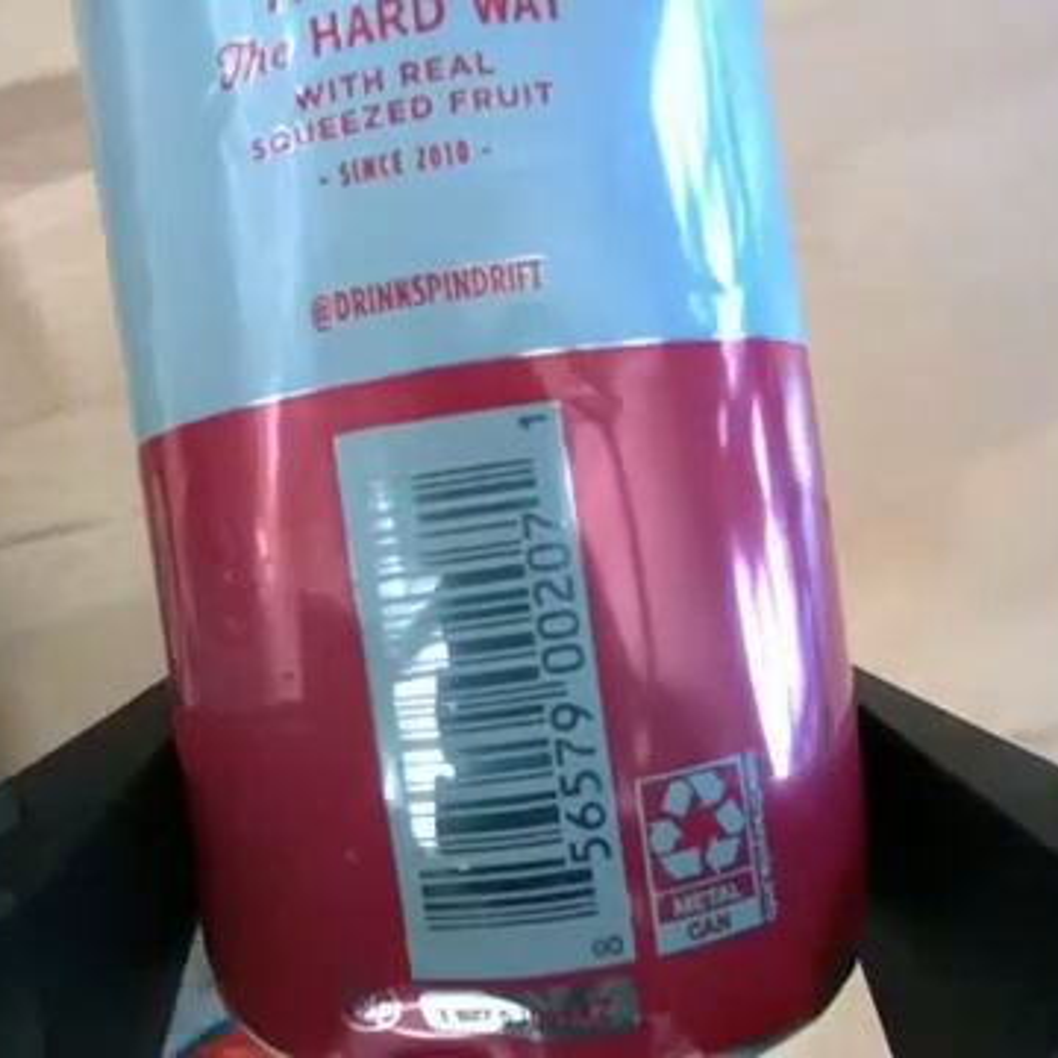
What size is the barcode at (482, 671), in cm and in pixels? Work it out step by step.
True size ≈ 4.1 cm
Edge pixels: (445, 421), (528, 973)
Size in the image = √((528 − 445)² + (973 − 421)²) = 558 px
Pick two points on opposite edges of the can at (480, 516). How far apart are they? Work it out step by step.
True size ≈ 5.7 cm
Edge pixels: (156, 561), (820, 469)
Size in the image = √((820 − 156)² + (561 − 469)²) = 670 px
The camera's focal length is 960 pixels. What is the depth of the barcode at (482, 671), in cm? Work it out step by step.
Depth = focal length × true size / size in the image = 960 × 4.1 / 558 = 7.1 cm
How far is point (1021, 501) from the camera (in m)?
0.27
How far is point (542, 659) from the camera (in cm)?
7.0
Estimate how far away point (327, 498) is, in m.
0.07
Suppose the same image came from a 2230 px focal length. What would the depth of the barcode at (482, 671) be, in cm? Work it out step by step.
Depth = focal length × true size / size in the image = 2230 × 4.1 / 558 = 16.4 cm
